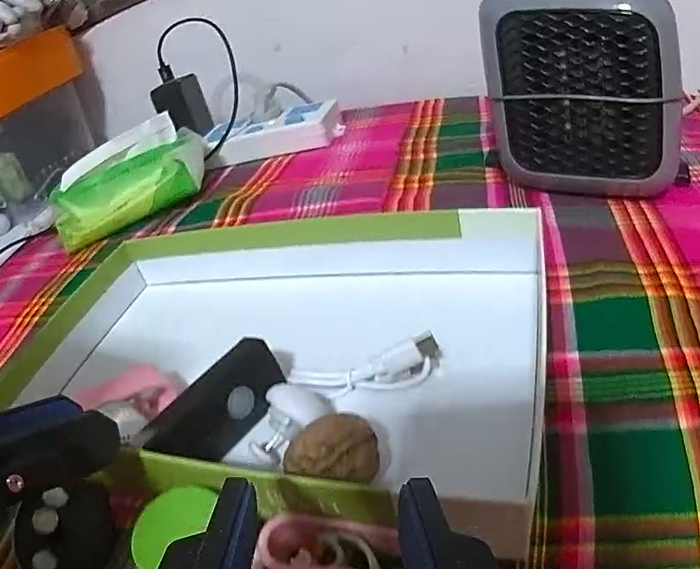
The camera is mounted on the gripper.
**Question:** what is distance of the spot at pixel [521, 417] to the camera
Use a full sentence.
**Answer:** In camera coordinates, the spot at pixel [521, 417] has a depth of 18.0 centimeters.

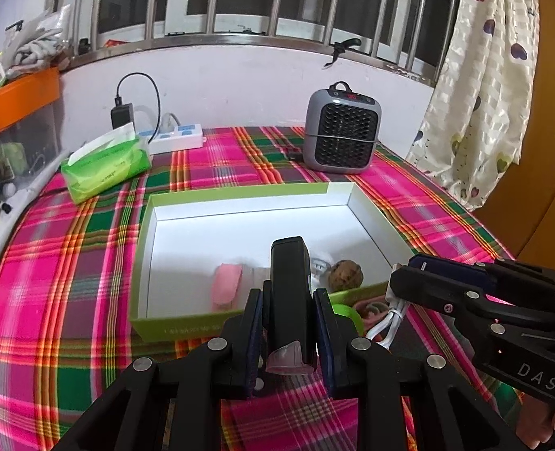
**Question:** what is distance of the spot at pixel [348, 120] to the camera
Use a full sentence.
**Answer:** In camera coordinates, the spot at pixel [348, 120] has a depth of 33.2 centimeters.

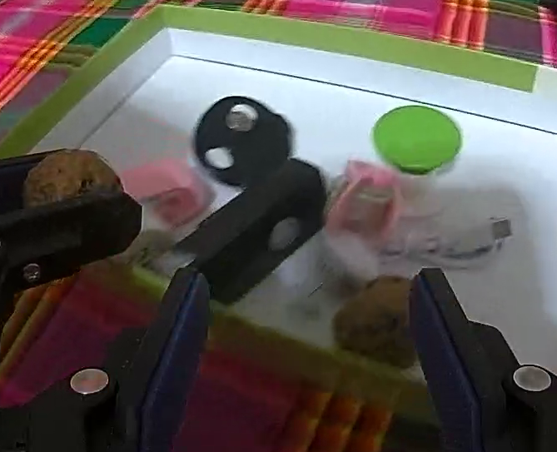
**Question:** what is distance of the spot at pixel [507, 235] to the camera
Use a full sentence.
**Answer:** In camera coordinates, the spot at pixel [507, 235] has a depth of 16.6 centimeters.

